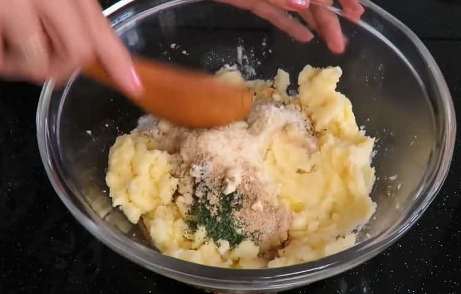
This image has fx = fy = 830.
### Is the mashed potato at (x=252, y=178)'s width bigger than 9 inches? (yes/no)
No.

### What's the distance from my viewpoint to the mashed potato at (x=252, y=178)? No need to be exact.
~19 inches.

